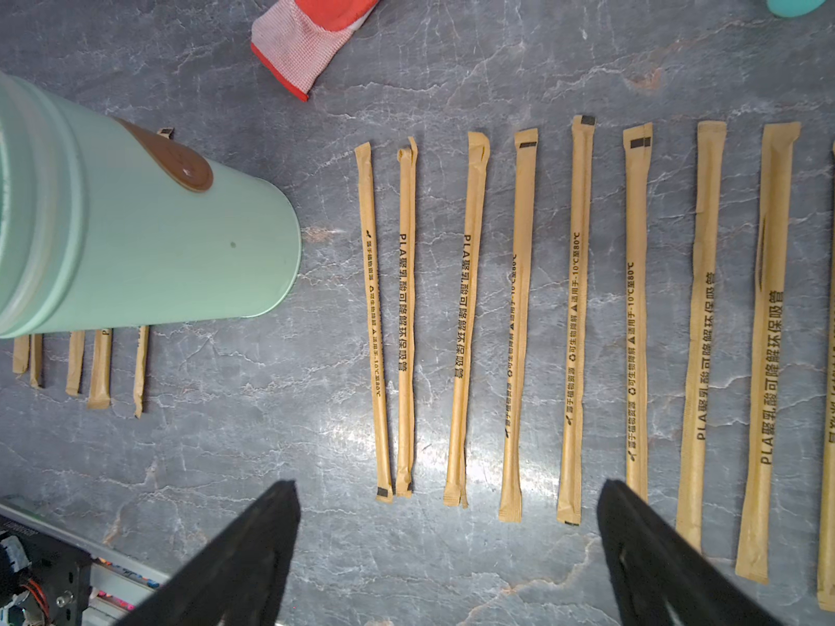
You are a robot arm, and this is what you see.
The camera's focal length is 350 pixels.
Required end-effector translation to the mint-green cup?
15 cm left; 5 cm up; 7 cm forward

